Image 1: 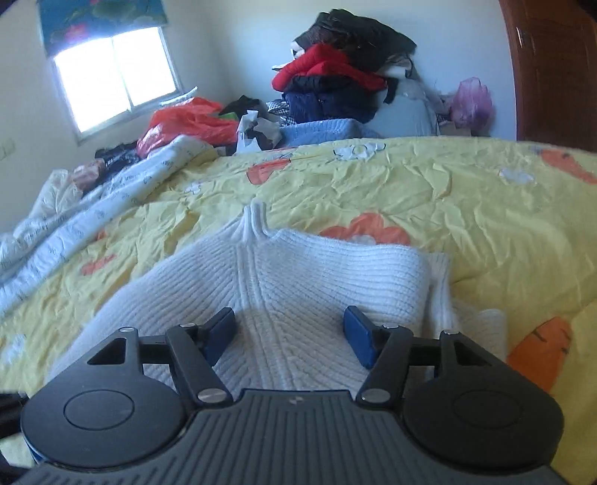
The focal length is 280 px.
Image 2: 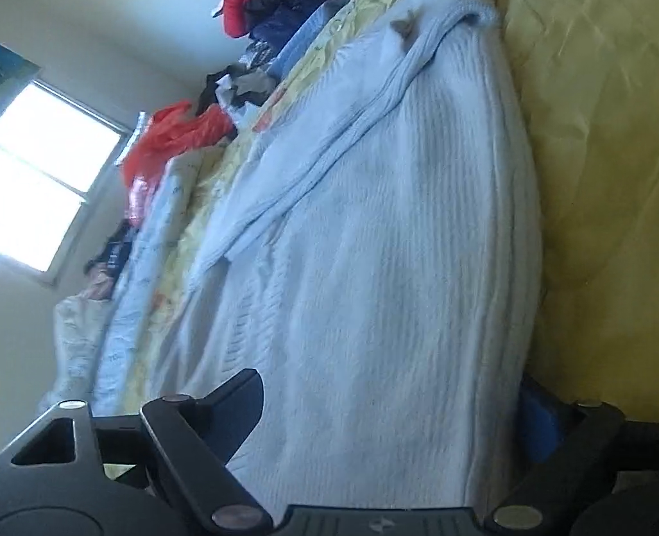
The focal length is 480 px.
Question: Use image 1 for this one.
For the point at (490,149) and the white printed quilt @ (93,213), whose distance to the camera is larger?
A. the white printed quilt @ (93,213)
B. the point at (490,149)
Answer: A. the white printed quilt @ (93,213)

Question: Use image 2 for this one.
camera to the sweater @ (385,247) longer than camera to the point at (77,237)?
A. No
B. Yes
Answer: A. No

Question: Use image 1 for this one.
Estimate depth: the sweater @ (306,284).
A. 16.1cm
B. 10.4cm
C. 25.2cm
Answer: A. 16.1cm

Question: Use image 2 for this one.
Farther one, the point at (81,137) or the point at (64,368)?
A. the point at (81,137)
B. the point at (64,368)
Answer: A. the point at (81,137)

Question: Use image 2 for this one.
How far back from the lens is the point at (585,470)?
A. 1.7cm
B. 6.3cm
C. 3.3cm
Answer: B. 6.3cm

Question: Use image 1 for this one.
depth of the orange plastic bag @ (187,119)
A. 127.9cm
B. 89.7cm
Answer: B. 89.7cm

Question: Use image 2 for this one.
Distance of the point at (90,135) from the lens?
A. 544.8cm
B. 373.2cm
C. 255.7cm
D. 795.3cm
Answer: C. 255.7cm

